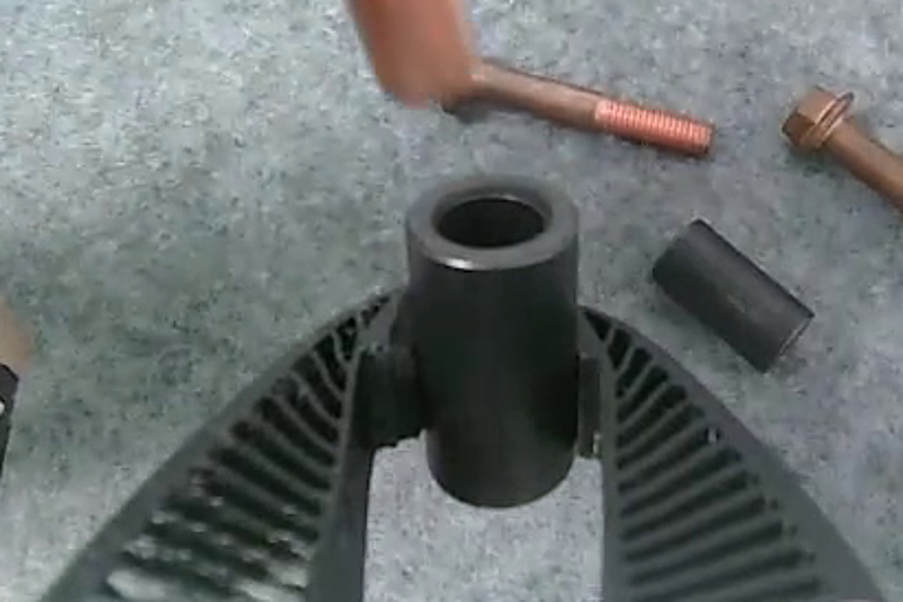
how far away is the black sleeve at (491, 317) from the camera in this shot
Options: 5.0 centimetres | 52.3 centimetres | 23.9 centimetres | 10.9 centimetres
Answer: 10.9 centimetres
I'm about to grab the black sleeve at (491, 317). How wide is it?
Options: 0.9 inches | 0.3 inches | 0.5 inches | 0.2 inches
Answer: 0.9 inches
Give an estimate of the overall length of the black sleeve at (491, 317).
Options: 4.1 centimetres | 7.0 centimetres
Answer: 4.1 centimetres
